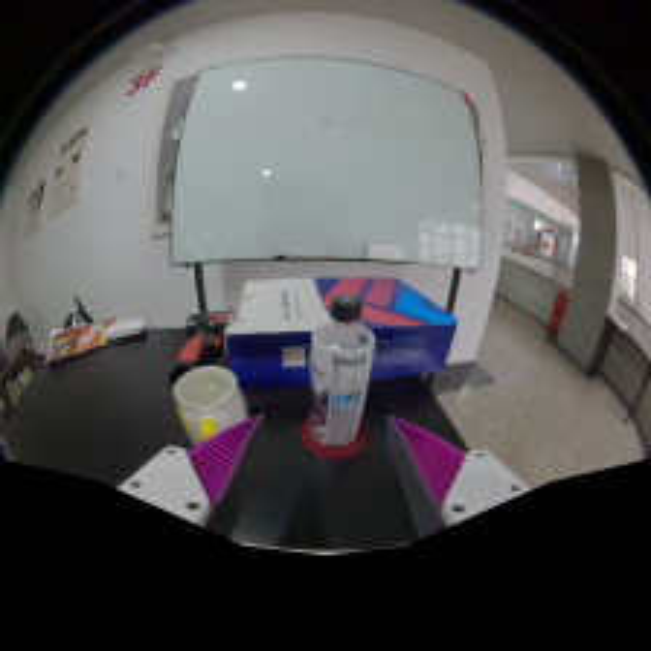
Prompt: Q: distance between the spot at pixel x=414, y=338 and the spot at pixel x=265, y=265?
1) 2101 mm
2) 445 mm
3) 205 mm
4) 967 mm
Response: 4)

Prompt: Determine whether the spot at pixel x=414, y=338 is positioned farther from the camera than the spot at pixel x=393, y=504.
1) No
2) Yes
Response: 2)

Prompt: How far away does the spot at pixel x=265, y=265 sit from the point where this was shot?
1) 2664 mm
2) 1219 mm
Response: 2)

Prompt: Please tell me the depth of the spot at pixel x=425, y=466 as seen from the camera.
1) 55 mm
2) 19 mm
3) 32 mm
4) 93 mm
Response: 4)

Prompt: distance camera the spot at pixel x=440, y=283
1) 1371 mm
2) 2896 mm
3) 649 mm
Response: 1)

Prompt: How far do you reckon the spot at pixel x=393, y=504 is from the spot at pixel x=425, y=466?
1) 29 mm
2) 198 mm
3) 104 mm
4) 55 mm
Response: 2)

